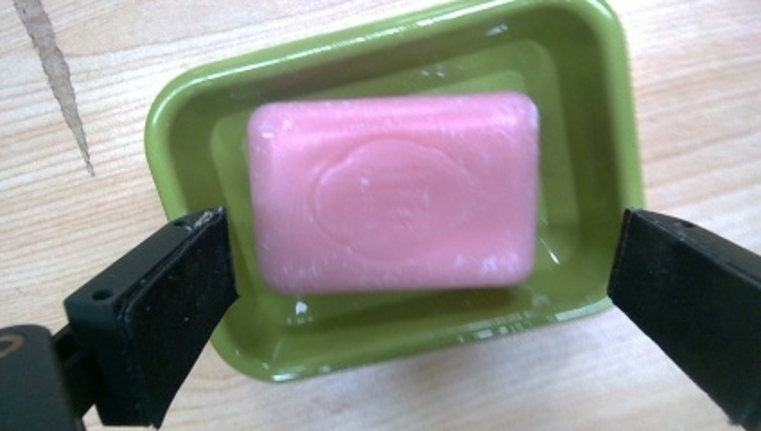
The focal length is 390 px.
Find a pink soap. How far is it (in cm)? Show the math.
Pixel: (395, 191)
Endpoints: (251, 201), (536, 187)
Size in pixels = sqrt((536 - 251)^2 + (201 - 187)^2) = 285 px
True size ≈ 7.3 cm
Depth = focal length * true size / size in pixels = 390 * 7.3 / 285 = 10.0 cm
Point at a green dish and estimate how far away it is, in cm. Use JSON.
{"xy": [180, 135], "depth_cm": 10.5}
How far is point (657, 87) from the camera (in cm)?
13.8
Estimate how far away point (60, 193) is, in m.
0.141
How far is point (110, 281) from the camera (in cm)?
6.1
